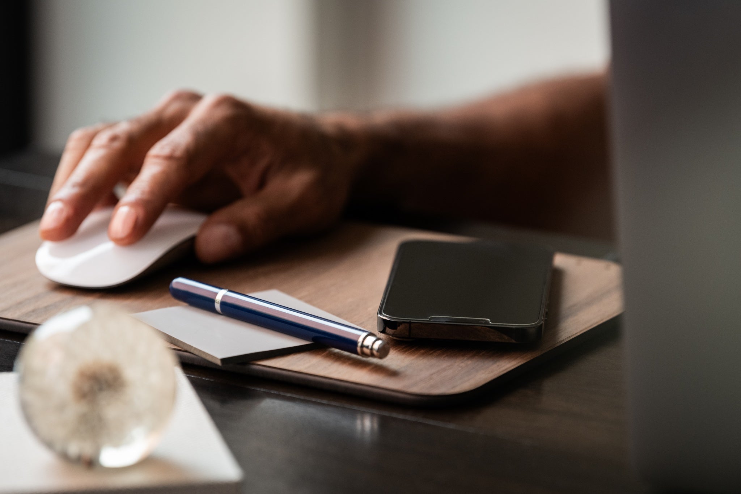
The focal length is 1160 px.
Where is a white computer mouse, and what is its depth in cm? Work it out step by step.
Location: (113, 258)
Opposite edges: (39, 269), (205, 218)
Span in the image = sqrt((205 - 39)**2 + (269 - 218)**2) = 174 px
Physical span ~ 9.2 cm
Depth = focal length * physical span / span in the image = 1160 * 9.2 / 174 = 61.3 cm
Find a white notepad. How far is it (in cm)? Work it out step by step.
Location: (231, 332)
Opposite edges: (135, 316), (358, 327)
Span in the image = sqrt((358 - 135)**2 + (327 - 316)**2) = 223 px
Physical span ~ 10.2 cm
Depth = focal length * physical span / span in the image = 1160 * 10.2 / 223 = 53.1 cm
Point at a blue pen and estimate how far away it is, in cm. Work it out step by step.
Location: (278, 317)
Opposite edges: (170, 285), (388, 350)
Span in the image = sqrt((388 - 170)**2 + (350 - 285)**2) = 227 px
Physical span ~ 10.5 cm
Depth = focal length * physical span / span in the image = 1160 * 10.5 / 227 = 53.7 cm
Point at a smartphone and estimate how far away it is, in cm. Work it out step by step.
Location: (467, 292)
Opposite edges: (384, 295), (550, 287)
Span in the image = sqrt((550 - 384)**2 + (295 - 287)**2) = 166 px
Physical span ~ 8.0 cm
Depth = focal length * physical span / span in the image = 1160 * 8.0 / 166 = 55.9 cm
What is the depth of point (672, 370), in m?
0.41
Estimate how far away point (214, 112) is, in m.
0.69
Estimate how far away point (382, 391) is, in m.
0.49
